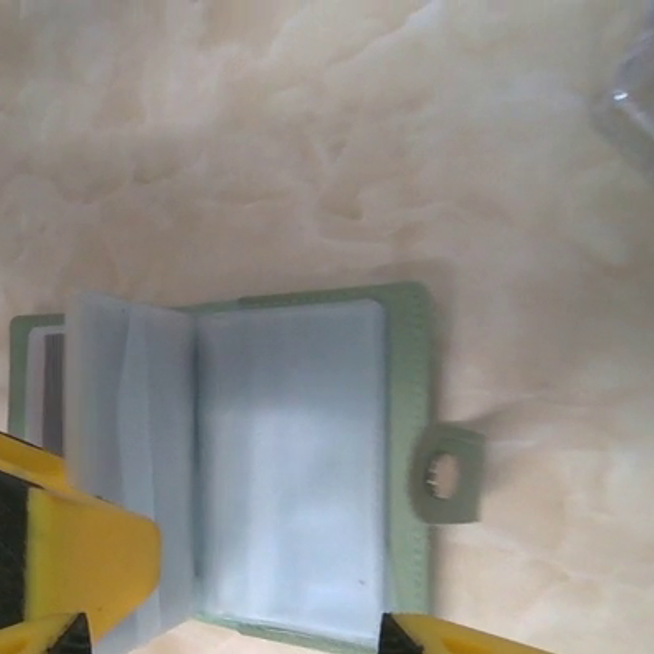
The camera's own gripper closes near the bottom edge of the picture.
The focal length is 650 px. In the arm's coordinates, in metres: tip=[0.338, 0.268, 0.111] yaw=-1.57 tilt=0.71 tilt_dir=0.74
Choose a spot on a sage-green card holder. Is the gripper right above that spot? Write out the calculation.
Sage-green card holder: at (267, 426)
Going straight down, the gripper lands at: (406, 546)
Gap right in the picture ~ -0.041 m
Gap up in the picture ~ 0.033 m
Picture right, in the arm's axes = (cos(yaw), sin(yaw)) = (cos(-1.57), sin(-1.57)) = (0.001, -1.000)
Picture up, in the arm's axes = (-sin(yaw), cos(yaw)) = (1.000, 0.001)
Move = gap right * picture right + gap up * picture up = -0.041 * (0.001, -1.000) + 0.033 * (1.000, 0.001) = (0.033, 0.041) m
Target = tip + move = (0.338, 0.268) + (0.033, 0.041) = (0.371, 0.309) m
Distance to move = sqrt(0.033**2 + 0.041**2) = 0.053 m
Lined up (within 0.02 m)? 0.053 >= 0.02, so no
